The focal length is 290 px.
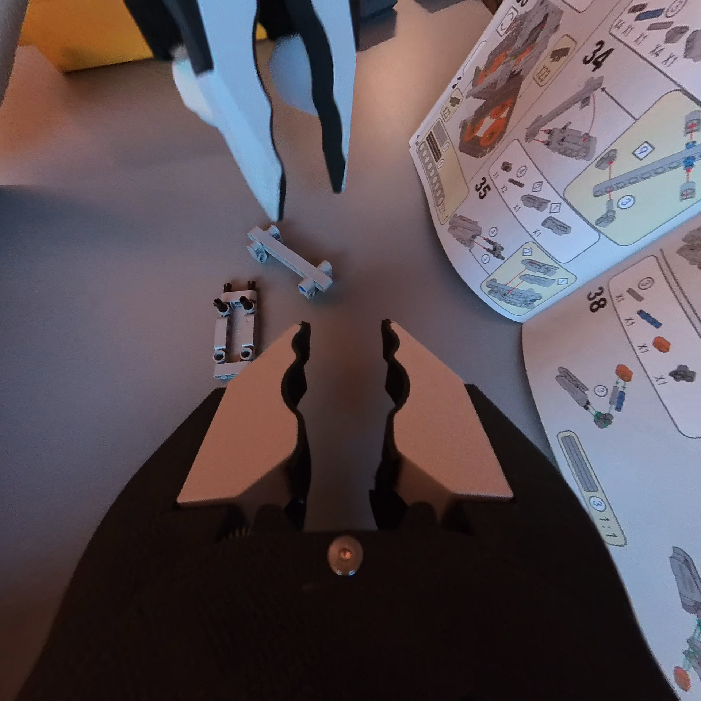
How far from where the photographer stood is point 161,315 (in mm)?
194

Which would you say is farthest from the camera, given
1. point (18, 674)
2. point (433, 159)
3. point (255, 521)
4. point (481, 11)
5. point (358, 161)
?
point (481, 11)

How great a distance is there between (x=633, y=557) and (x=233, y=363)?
0.669ft

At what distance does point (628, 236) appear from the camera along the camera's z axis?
12.0 cm

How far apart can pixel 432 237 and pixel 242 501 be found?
0.199 meters

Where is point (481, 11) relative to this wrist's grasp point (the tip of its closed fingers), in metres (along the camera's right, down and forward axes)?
(0.139, -0.341, 0.154)

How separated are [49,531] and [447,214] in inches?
11.14

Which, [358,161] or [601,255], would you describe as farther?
[358,161]

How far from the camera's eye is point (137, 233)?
8.73 inches

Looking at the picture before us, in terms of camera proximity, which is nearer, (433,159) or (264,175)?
(264,175)

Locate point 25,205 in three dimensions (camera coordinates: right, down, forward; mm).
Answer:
(-263, -118, 239)

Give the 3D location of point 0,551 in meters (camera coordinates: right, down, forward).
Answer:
(-0.176, 0.101, 0.148)

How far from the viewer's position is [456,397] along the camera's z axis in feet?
0.293

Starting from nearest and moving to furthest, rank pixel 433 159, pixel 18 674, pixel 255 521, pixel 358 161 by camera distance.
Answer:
pixel 255 521 < pixel 18 674 < pixel 433 159 < pixel 358 161

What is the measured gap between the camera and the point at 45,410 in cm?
17.4

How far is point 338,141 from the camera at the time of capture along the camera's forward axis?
168 millimetres

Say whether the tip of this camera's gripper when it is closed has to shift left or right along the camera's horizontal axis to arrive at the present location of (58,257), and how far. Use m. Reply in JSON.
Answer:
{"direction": "left", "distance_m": 0.214}

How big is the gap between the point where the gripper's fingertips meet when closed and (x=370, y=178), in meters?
0.145

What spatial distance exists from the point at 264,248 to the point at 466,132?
0.150m

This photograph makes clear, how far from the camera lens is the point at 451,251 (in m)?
0.183

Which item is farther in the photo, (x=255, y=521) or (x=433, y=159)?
(x=433, y=159)

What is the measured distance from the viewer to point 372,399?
167 millimetres

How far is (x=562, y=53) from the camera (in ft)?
0.438

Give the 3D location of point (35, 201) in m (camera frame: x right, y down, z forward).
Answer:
(-0.257, -0.122, 0.240)

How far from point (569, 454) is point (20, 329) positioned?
334mm

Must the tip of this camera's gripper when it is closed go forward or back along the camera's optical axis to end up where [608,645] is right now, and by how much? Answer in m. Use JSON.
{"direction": "back", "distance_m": 0.110}

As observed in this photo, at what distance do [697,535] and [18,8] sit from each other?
0.457 m
